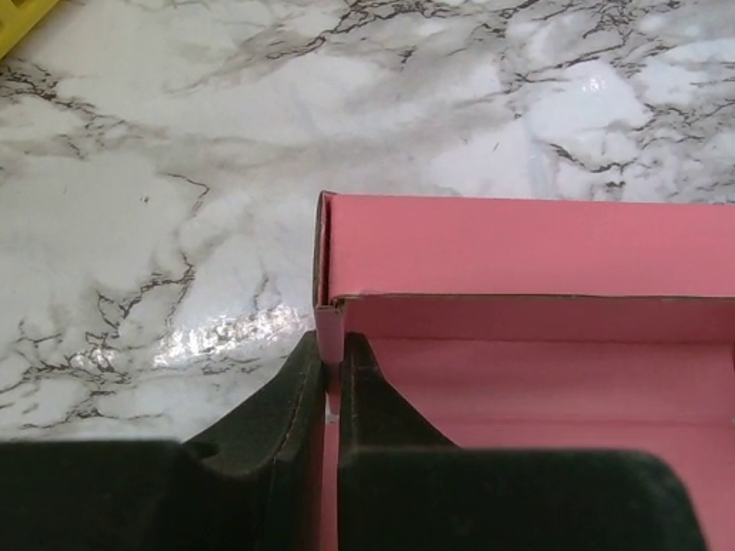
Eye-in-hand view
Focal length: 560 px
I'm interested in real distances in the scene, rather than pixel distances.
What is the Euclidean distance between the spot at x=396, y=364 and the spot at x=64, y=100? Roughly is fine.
0.14 metres.

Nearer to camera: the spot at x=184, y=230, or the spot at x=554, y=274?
The spot at x=554, y=274.

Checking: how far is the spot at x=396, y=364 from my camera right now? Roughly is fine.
0.17 metres.

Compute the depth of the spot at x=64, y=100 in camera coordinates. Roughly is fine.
0.18 metres.

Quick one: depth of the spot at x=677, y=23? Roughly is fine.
0.21 metres.

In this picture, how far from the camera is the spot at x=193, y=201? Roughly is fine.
0.18 metres.

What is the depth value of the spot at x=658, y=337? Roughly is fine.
0.17 metres.

